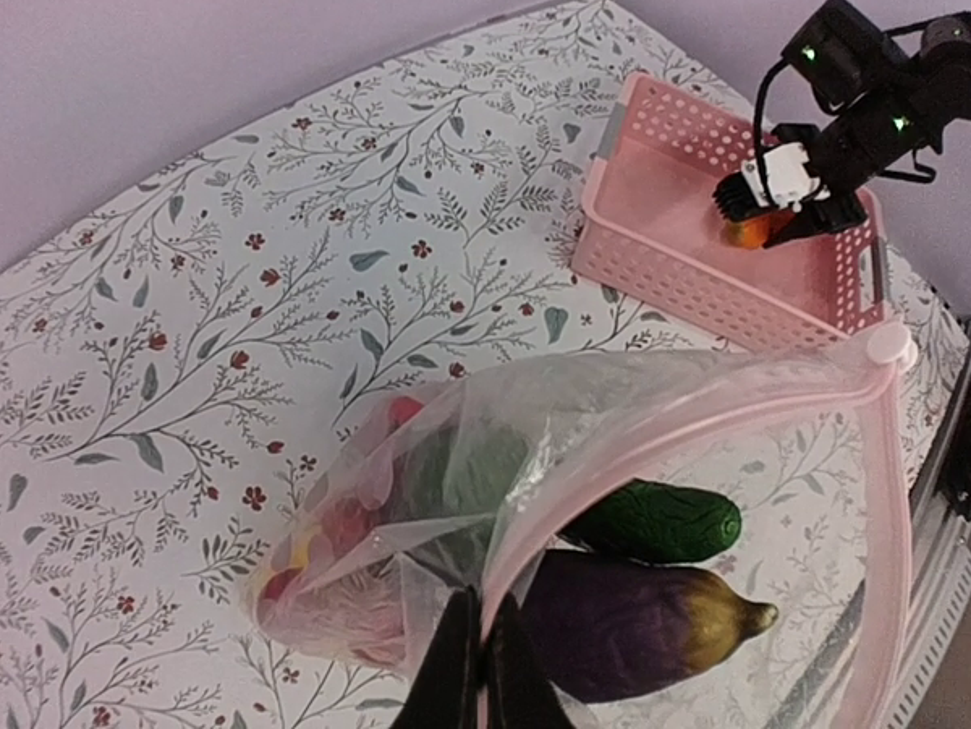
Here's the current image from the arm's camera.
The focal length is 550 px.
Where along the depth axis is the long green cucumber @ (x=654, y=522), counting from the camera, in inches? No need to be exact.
8 inches

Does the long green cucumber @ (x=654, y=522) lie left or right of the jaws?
Right

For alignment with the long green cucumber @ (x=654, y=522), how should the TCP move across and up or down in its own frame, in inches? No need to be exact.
Right: 3 inches / down: 3 inches

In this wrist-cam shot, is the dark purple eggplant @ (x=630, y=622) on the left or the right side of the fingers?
Right

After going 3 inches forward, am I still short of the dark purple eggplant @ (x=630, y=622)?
No

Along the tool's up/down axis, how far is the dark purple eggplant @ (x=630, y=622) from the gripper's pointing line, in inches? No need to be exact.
Down: 3 inches

